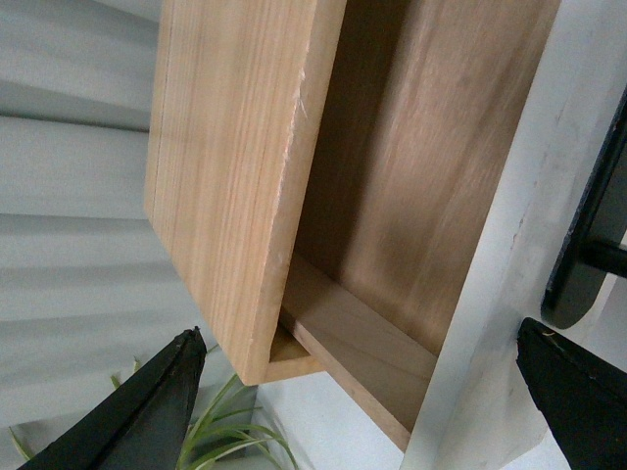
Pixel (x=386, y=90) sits 20 cm from the camera.
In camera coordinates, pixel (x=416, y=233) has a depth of 19 cm.
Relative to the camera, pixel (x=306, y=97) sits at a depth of 13 cm.
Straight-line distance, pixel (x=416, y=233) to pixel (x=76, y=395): 45 cm.
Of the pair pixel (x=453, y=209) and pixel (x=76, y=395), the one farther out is pixel (x=76, y=395).
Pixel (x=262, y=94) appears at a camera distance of 15 cm.
